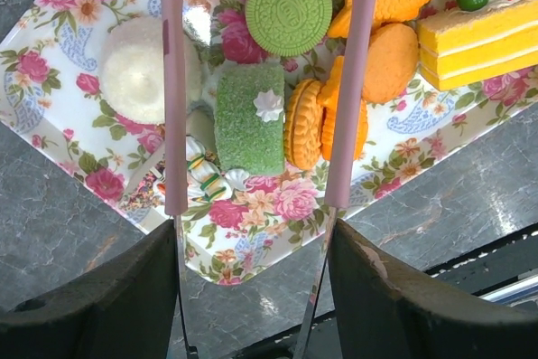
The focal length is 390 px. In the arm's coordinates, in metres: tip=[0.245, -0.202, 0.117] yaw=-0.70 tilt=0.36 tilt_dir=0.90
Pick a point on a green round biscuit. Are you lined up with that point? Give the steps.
Green round biscuit: at (287, 9)
Going straight down, the gripper lands at: (255, 158)
Offset right in the picture ≈ 0.016 m
Offset up in the picture ≈ 0.065 m
Picture right, in the arm's axes = (cos(yaw), sin(yaw)) = (cos(-0.70), sin(-0.70)) = (0.765, -0.644)
Picture up, in the arm's axes = (-sin(yaw), cos(yaw)) = (0.644, 0.765)
Move = offset right * picture right + offset up * picture up = 0.016 * (0.765, -0.644) + 0.065 * (0.644, 0.765) = (0.054, 0.039) m
New position = tip + move = (0.245, -0.202) + (0.054, 0.039) = (0.299, -0.163) m
Distance to move = sqrt(0.054^2 + 0.039^2) = 0.067 m
Lined up (within 0.02 m)? 0.067 >= 0.02, so no
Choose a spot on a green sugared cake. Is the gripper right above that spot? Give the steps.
Green sugared cake: at (249, 118)
Going straight down, the gripper lands at: (255, 158)
Offset right in the picture ≈ -0.003 m
Offset up in the picture ≈ 0.021 m
Picture right, in the arm's axes = (cos(yaw), sin(yaw)) = (cos(-0.70), sin(-0.70)) = (0.765, -0.644)
Picture up, in the arm's axes = (-sin(yaw), cos(yaw)) = (0.644, 0.765)
Move = offset right * picture right + offset up * picture up = -0.003 * (0.765, -0.644) + 0.021 * (0.644, 0.765) = (0.011, 0.018) m
New position = tip + move = (0.245, -0.202) + (0.011, 0.018) = (0.256, -0.184) m
Distance to move = sqrt(0.011^2 + 0.018^2) = 0.021 m
Lined up (within 0.02 m)? 0.021 >= 0.02, so no
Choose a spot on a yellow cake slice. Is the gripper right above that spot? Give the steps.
Yellow cake slice: at (497, 30)
Going straight down, the gripper lands at: (255, 158)
Offset right in the picture ≈ 0.116 m
Offset up in the picture ≈ 0.057 m
Picture right, in the arm's axes = (cos(yaw), sin(yaw)) = (cos(-0.70), sin(-0.70)) = (0.765, -0.644)
Picture up, in the arm's axes = (-sin(yaw), cos(yaw)) = (0.644, 0.765)
Move = offset right * picture right + offset up * picture up = 0.116 * (0.765, -0.644) + 0.057 * (0.644, 0.765) = (0.125, -0.031) m
New position = tip + move = (0.245, -0.202) + (0.125, -0.031) = (0.370, -0.233) m
Distance to move = sqrt(0.125^2 + (-0.031)^2) = 0.129 m
Lined up (within 0.02 m)? 0.129 >= 0.02, so no
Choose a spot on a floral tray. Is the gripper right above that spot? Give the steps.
Floral tray: at (41, 75)
Going straight down, the gripper lands at: (255, 158)
Offset right in the picture ≈ -0.123 m
Offset up in the picture ≈ 0.031 m
Picture right, in the arm's axes = (cos(yaw), sin(yaw)) = (cos(-0.70), sin(-0.70)) = (0.765, -0.644)
Picture up, in the arm's axes = (-sin(yaw), cos(yaw)) = (0.644, 0.765)
Move = offset right * picture right + offset up * picture up = -0.123 * (0.765, -0.644) + 0.031 * (0.644, 0.765) = (-0.074, 0.103) m
New position = tip + move = (0.245, -0.202) + (-0.074, 0.103) = (0.171, -0.099) m
Distance to move = sqrt((-0.074)^2 + 0.103^2) = 0.127 m
Lined up (within 0.02 m)? 0.127 >= 0.02, so no
